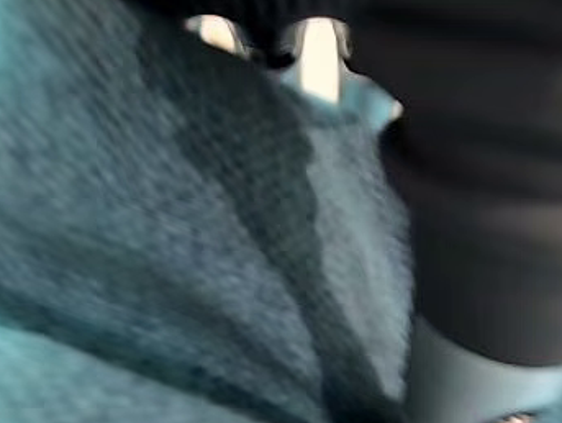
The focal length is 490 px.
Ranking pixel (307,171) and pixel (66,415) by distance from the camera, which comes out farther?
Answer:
pixel (307,171)
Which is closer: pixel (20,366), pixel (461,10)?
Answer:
pixel (461,10)
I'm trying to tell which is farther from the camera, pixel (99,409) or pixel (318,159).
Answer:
pixel (318,159)
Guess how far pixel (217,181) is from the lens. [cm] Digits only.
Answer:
10.6
